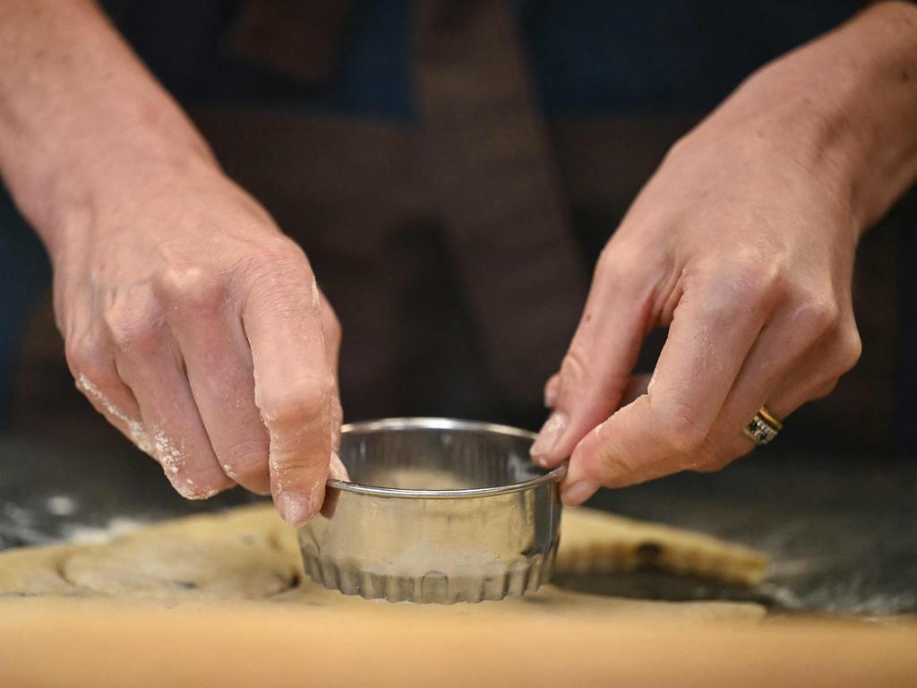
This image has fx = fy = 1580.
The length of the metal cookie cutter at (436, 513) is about 6.9 centimetres.
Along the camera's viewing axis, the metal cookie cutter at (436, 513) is 40.1 centimetres out.
